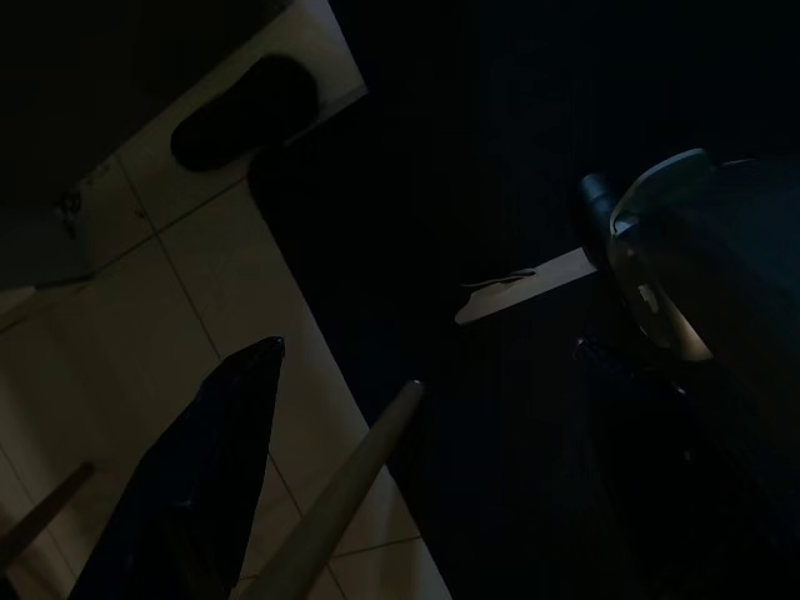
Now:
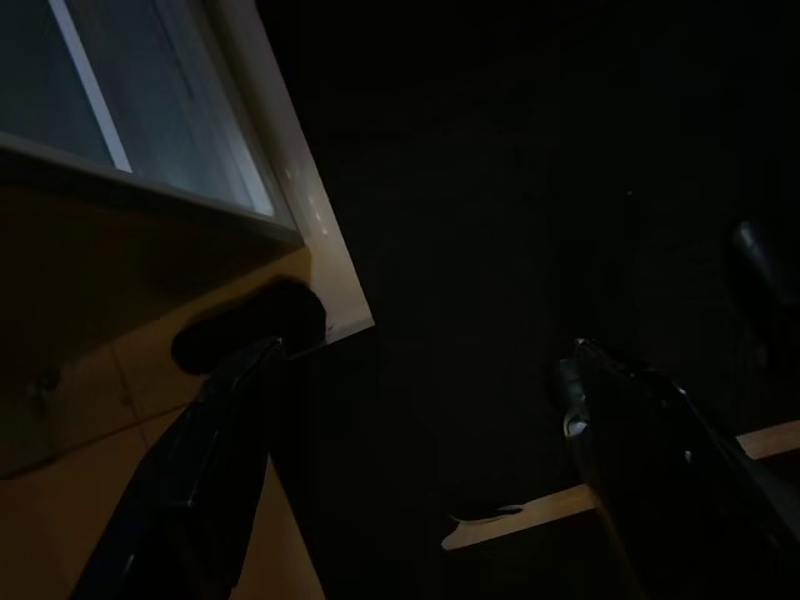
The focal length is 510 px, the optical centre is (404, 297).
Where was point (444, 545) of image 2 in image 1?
[457, 320]
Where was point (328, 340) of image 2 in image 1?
[322, 118]
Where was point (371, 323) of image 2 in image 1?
[365, 90]
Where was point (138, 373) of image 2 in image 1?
[147, 182]
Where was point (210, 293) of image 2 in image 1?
[201, 84]
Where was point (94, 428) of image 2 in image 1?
[118, 244]
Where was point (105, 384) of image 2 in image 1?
[121, 199]
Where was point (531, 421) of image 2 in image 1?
[540, 175]
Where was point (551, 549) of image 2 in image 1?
[568, 311]
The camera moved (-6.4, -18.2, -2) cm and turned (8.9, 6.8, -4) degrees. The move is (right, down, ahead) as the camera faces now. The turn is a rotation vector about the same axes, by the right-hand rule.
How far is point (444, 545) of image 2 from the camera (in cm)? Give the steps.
Same point in image 1: (457, 320)
Lens distortion: small
With the camera's turn undone = (457, 320) rotated by (-8.9, -6.8, 4) degrees = (392, 402)
Shift in y = 402 - 545 = -143 px
Pixels from centre = 402 - 297 = 105 px
Depth = (focal length * move down - pixels from centre * move ahead) / shift = (510 * (-18.2) - 105 * (-2)) / (-143) = (-9282 - (-210)) / (-143) = -9072 / (-143) = 63.4 cm
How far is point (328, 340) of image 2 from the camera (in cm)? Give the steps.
Same point in image 1: (322, 118)
Lens distortion: small
With the camera's turn undone = (322, 118) rotated by (-8.9, -6.8, 4) degrees = (273, 193)
Shift in y = 193 - 340 = -147 px
Pixels from centre = 193 - 297 = -104 px
Depth = (focal length * move down - pixels from centre * move ahead) / shift = (510 * (-18.2) - (-104) * (-2)) / (-147) = (-9282 - 208) / (-147) = -9490 / (-147) = 64.6 cm
